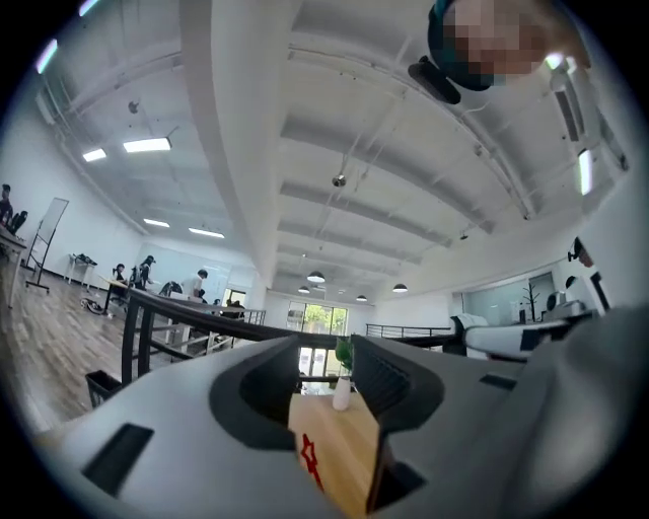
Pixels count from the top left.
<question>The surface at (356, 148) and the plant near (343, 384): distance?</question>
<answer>2.89 m</answer>
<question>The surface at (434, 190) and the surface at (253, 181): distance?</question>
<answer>3.23 m</answer>
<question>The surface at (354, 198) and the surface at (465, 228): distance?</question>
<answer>3.20 m</answer>
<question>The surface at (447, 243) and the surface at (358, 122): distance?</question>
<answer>4.40 m</answer>
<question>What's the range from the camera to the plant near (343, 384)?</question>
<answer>0.46 m</answer>
